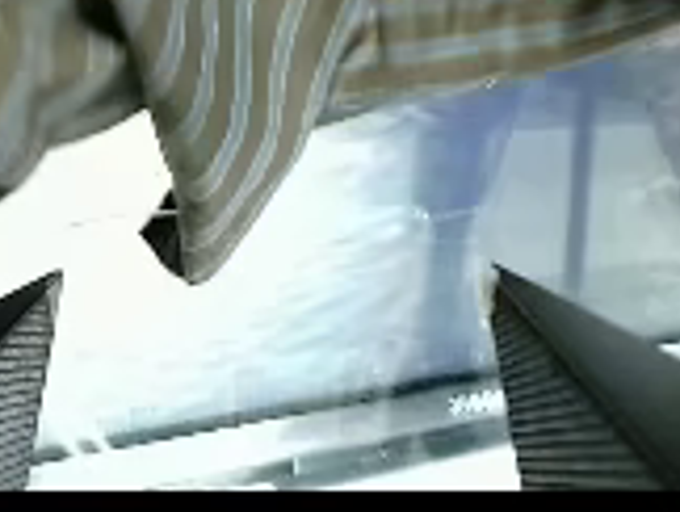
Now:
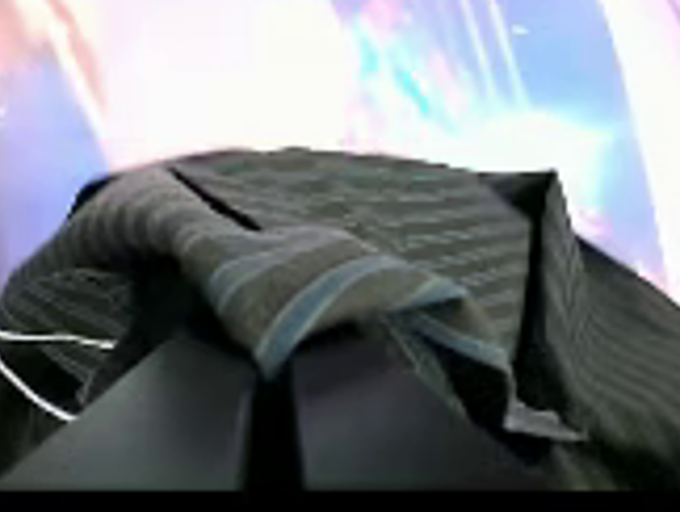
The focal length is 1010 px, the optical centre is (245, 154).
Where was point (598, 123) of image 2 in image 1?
out of view
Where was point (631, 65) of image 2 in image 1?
out of view
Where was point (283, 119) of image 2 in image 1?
out of view
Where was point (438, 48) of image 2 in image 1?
out of view
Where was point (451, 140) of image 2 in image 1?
out of view
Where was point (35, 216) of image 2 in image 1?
out of view
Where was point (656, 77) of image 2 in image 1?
out of view
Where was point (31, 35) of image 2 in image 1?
out of view
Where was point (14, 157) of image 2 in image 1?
out of view
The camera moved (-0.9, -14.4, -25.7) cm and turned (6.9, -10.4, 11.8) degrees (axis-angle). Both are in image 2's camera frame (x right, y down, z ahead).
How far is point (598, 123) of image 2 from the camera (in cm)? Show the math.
In image 1: out of view, so can't triangulate
Estimated depth ≈ 57.0 cm
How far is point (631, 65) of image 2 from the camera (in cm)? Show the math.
In image 1: out of view, so can't triangulate
Estimated depth ≈ 57.9 cm
